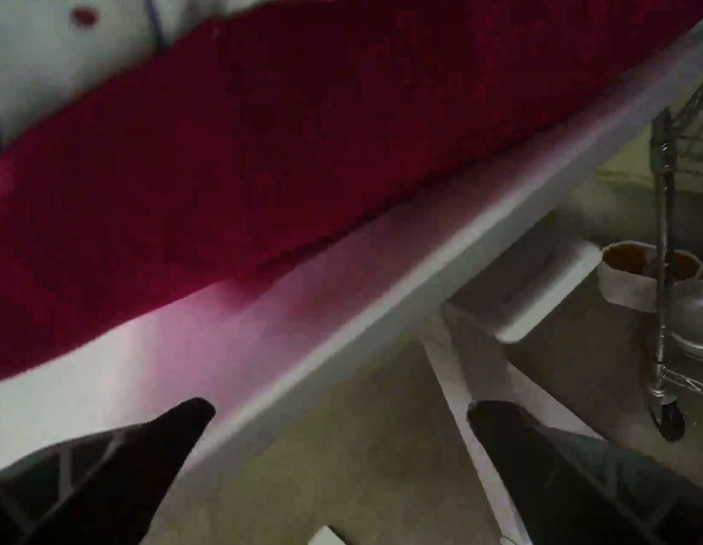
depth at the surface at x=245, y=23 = 0.096m
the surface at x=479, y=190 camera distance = 0.180m
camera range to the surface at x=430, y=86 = 0.136m
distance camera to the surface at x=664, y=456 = 0.701m
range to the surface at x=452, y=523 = 0.752m
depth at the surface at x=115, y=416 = 0.157m
